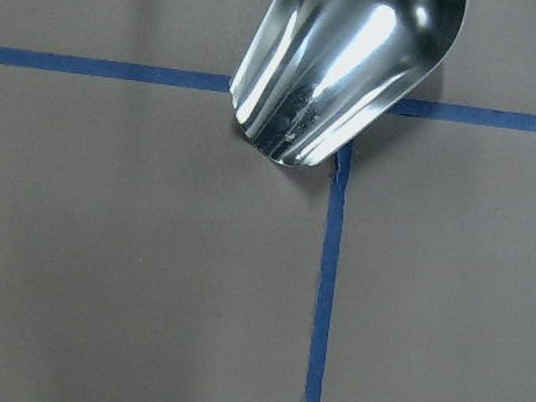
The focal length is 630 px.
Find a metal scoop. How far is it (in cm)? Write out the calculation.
Position in the image: (357, 26)
Opposite edges: (270, 8), (416, 84)
Size in the image = √((416 − 270)² + (84 − 8)²) = 165 px
Real size ≈ 9.0 cm
Distance = focal length × real size / size in the image = 630 × 9.0 / 165 = 34.4 cm
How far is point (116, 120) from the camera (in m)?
0.374
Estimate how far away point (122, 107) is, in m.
0.374
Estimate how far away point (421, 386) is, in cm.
37.6
